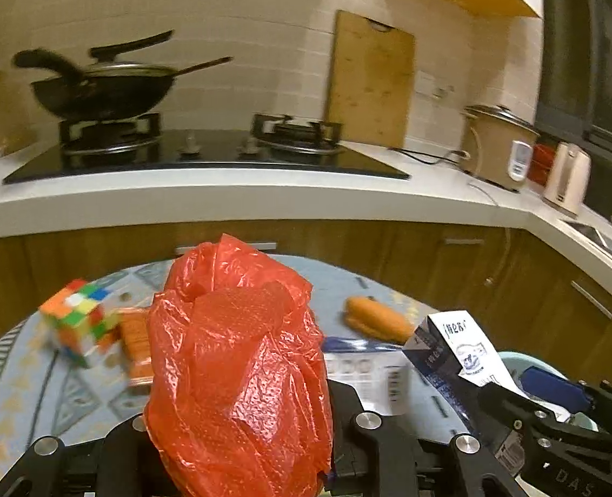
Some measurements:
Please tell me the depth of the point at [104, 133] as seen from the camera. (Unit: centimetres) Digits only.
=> 54.8
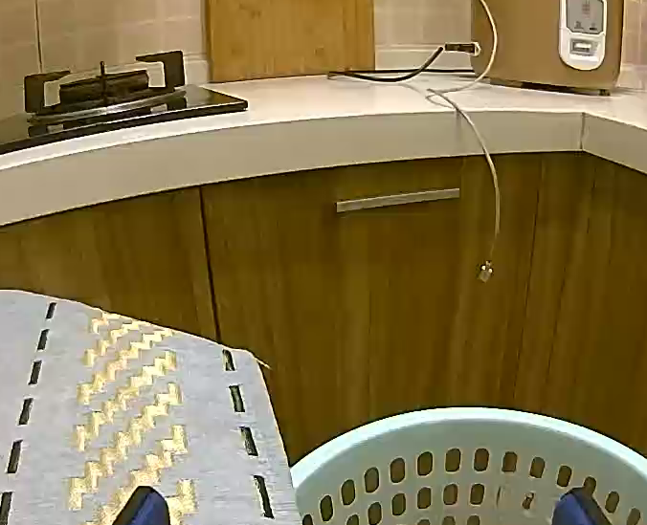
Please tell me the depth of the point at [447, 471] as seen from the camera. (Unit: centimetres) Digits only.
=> 39.6
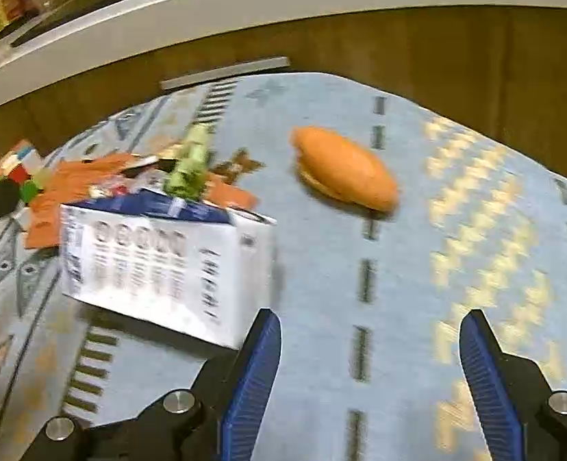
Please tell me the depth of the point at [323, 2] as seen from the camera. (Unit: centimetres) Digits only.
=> 35.0
